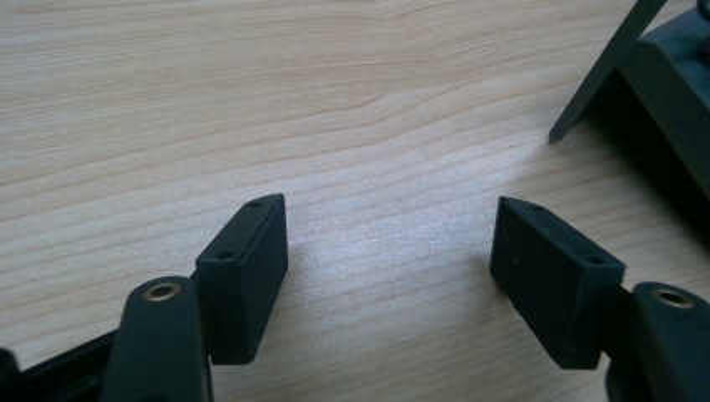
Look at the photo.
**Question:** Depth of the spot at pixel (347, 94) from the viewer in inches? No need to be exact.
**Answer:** 6 inches

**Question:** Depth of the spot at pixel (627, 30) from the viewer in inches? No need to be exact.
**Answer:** 4 inches

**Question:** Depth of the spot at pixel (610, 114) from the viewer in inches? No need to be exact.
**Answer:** 5 inches

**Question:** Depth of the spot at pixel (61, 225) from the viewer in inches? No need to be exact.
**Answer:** 4 inches

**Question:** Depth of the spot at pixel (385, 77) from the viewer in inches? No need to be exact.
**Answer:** 6 inches

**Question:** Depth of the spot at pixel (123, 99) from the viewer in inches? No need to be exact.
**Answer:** 5 inches

